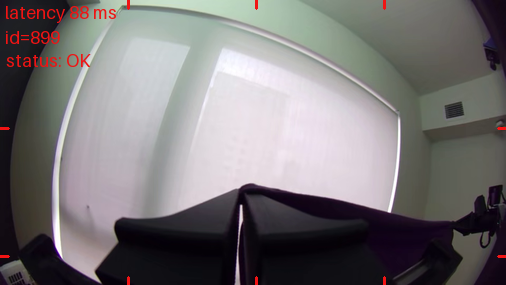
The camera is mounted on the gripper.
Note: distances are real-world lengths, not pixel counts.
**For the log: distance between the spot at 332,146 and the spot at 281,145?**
0.268 m.

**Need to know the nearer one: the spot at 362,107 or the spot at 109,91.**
The spot at 109,91.

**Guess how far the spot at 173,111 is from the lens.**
0.654 m.

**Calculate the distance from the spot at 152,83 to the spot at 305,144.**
0.688 m.

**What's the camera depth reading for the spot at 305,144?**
0.750 m.

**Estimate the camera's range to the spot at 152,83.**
0.642 m.

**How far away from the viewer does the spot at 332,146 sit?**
0.777 m.

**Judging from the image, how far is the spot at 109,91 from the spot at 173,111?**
0.317 m.

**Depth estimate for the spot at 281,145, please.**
0.730 m.

